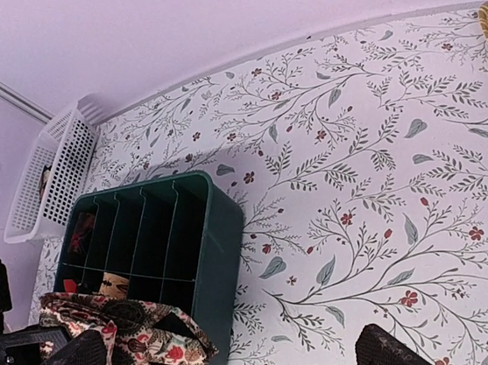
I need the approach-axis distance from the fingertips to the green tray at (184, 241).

Something like 9.3 in.

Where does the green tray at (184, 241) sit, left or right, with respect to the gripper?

It's left for the green tray at (184, 241).

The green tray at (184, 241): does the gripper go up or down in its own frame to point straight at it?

The gripper should go down.

